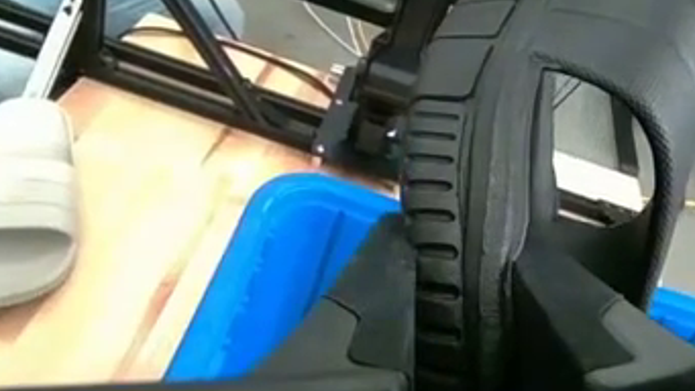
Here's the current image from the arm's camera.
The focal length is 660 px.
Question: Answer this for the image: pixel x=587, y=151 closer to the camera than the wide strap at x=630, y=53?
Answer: No.

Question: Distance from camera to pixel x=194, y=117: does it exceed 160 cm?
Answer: No.

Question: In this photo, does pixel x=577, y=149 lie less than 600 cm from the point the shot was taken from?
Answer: Yes.

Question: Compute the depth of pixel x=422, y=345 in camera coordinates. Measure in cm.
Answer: Its depth is about 9.2 cm.

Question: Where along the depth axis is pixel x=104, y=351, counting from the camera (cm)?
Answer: I'd estimate 58.6 cm.

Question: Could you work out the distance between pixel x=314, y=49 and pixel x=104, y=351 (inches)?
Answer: Best guess: 77.9 in.

